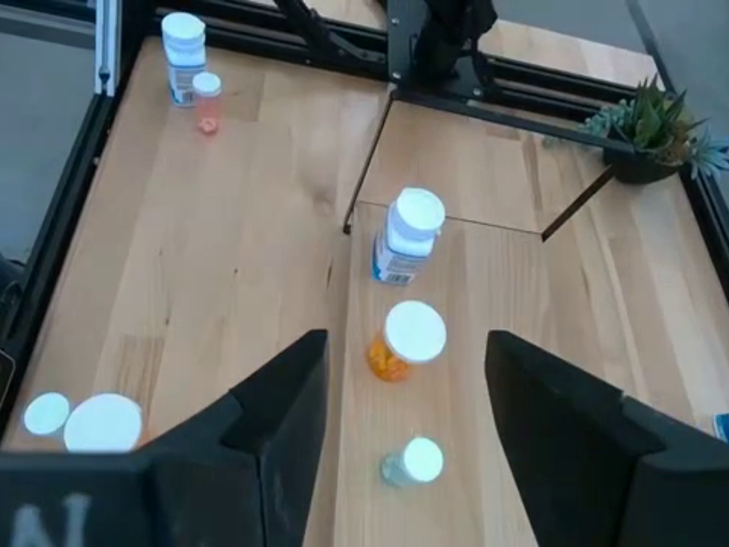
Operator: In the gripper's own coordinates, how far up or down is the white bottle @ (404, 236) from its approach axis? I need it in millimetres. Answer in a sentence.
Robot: The gripper's vertical error to the white bottle @ (404, 236), expressed in its own frame, is 53 millimetres down.
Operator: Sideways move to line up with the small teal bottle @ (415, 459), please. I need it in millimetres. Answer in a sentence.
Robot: Seen from the wrist camera, the small teal bottle @ (415, 459) is offset from the fingertips by 25 millimetres to the right.
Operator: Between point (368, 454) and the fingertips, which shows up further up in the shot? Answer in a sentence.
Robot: The fingertips are further up in the shot.
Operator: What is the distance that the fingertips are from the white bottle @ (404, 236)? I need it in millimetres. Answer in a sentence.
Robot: Measured from the fingertips, the white bottle @ (404, 236) is 278 millimetres away.
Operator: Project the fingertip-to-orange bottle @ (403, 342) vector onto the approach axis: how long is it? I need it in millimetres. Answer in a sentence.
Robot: The orange bottle @ (403, 342) lies ahead of the gripper tips, along the gripper axis, by 206 millimetres.
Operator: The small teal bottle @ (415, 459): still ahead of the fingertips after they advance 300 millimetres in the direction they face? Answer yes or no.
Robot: no
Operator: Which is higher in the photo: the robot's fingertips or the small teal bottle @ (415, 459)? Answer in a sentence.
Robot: The robot's fingertips are higher in the photo.
